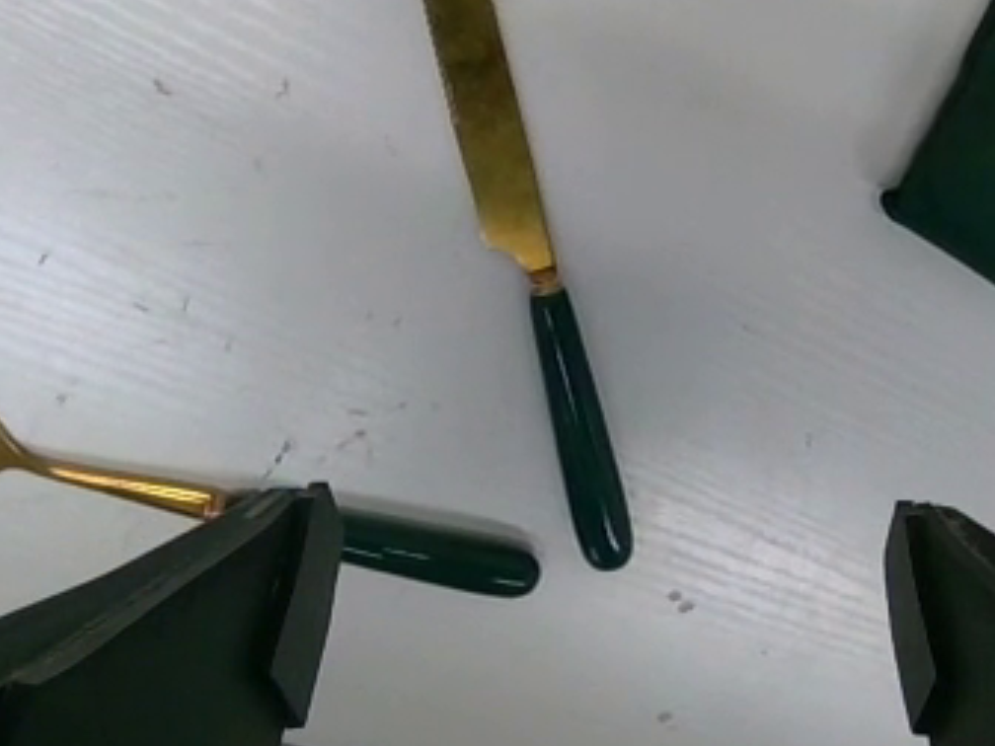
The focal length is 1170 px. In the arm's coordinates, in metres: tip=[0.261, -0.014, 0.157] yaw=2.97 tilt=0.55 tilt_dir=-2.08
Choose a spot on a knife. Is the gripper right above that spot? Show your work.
Knife: pixel (490, 131)
Spot straight below the gripper: (511, 250)
Error right in the image ≈ -0.004 m
Error up in the image ≈ 0.029 m
Image right, in the arm's axes = (cos(yaw), sin(yaw)) = (cos(2.97), sin(2.97)) = (-0.985, 0.171)
Image up, in the arm's axes = (-sin(yaw), cos(yaw)) = (-0.171, -0.985)
Move = error right × image right + error up × image up = -0.004 × (-0.985, 0.171) + 0.029 × (-0.171, -0.985) = (-0.001, -0.029) m
New position = tip + move = (0.261, -0.014) + (-0.001, -0.029) = (0.260, -0.043) m
Distance to move = √((-0.001)² + (-0.029)²) = 0.029 m
Lined up (within 0.02 m)? 0.029 ≥ 0.02, so no
